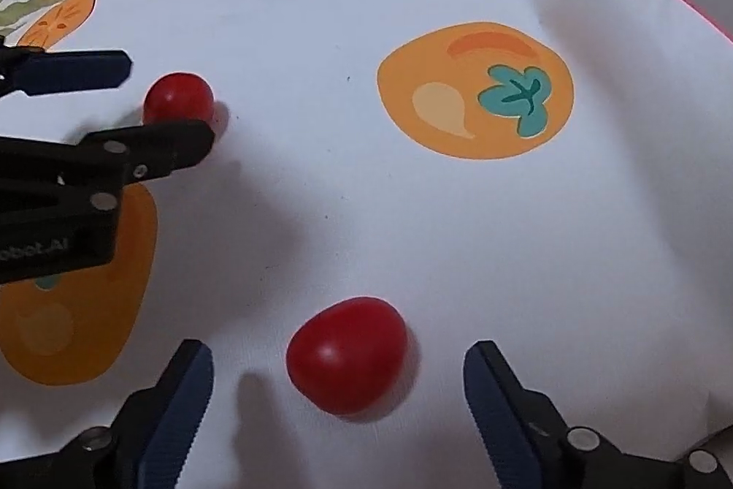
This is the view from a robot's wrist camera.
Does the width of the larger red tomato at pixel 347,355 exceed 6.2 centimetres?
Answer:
No.
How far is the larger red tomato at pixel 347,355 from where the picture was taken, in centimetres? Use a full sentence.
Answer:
In camera coordinates, the larger red tomato at pixel 347,355 has a depth of 11.4 centimetres.
